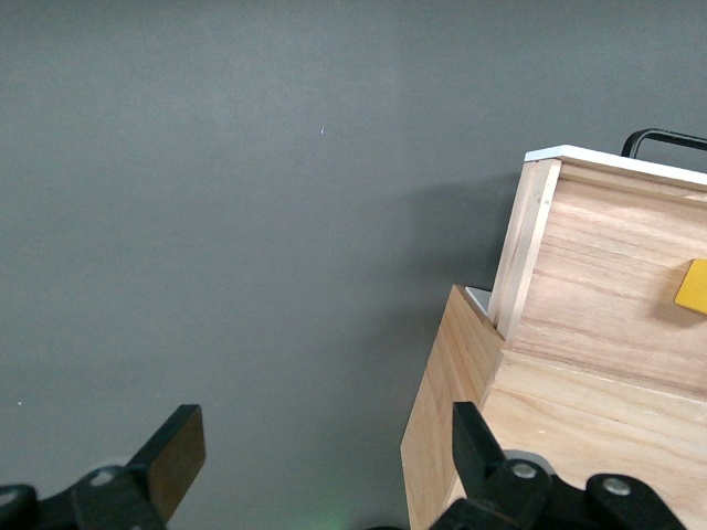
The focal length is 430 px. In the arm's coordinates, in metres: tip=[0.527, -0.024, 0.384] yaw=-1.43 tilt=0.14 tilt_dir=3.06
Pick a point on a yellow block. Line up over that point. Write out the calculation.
Yellow block: at (690, 297)
Going straight down, the gripper lands at: (358, 248)
Gap right in the picture ≈ 0.332 m
Gap up in the picture ≈ -0.029 m
Picture right, in the arm's axes = (cos(yaw), sin(yaw)) = (cos(-1.43), sin(-1.43)) = (0.140, -0.990)
Picture up, in the arm's axes = (-sin(yaw), cos(yaw)) = (0.990, 0.140)
Move = gap right * picture right + gap up * picture up = 0.332 * (0.140, -0.990) + (-0.029) * (0.990, 0.140) = (0.018, -0.333) m
Goal = tip + move = (0.527, -0.024) + (0.018, -0.333) = (0.545, -0.357) m
Length of the move = sqrt(0.018^2 + (-0.333)^2) = 0.333 m
Lined up before the move (within 0.02 m)? 0.333 >= 0.02, so no
